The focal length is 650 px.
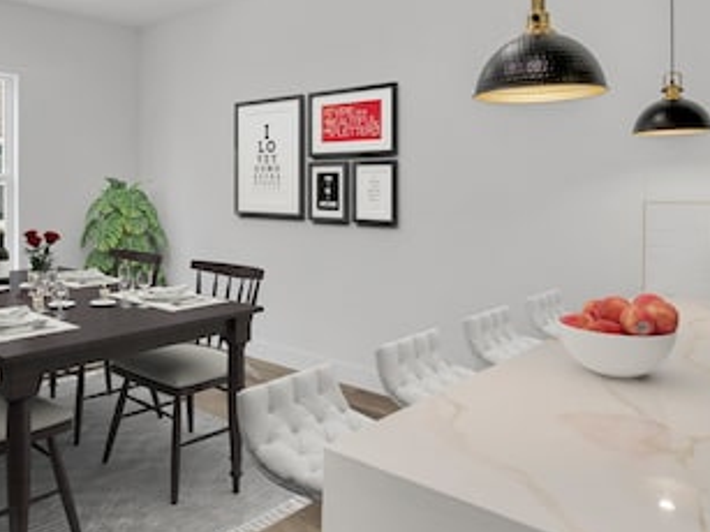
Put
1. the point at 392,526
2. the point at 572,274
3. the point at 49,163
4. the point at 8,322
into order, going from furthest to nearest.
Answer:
the point at 49,163 → the point at 572,274 → the point at 8,322 → the point at 392,526

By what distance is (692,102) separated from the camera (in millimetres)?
2853

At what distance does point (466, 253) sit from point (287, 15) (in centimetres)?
225

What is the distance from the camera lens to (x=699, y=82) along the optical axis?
3.08 meters

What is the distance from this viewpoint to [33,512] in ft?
8.98

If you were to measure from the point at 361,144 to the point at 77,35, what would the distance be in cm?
300

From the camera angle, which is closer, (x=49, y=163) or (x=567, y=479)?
(x=567, y=479)

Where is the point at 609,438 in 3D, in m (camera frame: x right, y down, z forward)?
(0.48, 0.32, 1.37)

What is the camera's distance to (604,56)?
3.32 m

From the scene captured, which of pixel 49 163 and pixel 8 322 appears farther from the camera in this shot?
pixel 49 163

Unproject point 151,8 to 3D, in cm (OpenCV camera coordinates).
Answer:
(-176, -222, 516)

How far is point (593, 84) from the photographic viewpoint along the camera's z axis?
1877mm

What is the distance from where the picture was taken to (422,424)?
1.39 metres

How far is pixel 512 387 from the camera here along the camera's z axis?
1694mm

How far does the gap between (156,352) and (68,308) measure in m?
0.59

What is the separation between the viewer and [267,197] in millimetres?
4912

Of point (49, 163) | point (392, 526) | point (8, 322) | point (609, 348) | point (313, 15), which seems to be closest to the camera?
point (392, 526)

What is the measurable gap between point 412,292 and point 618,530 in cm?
319

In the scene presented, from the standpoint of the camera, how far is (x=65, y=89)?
5320mm

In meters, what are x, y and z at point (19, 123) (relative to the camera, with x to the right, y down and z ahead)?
(-2.83, -1.20, 5.06)

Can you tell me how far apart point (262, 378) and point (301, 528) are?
1.97 metres

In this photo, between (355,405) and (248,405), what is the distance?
249 cm

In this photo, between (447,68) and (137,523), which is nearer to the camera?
(137,523)
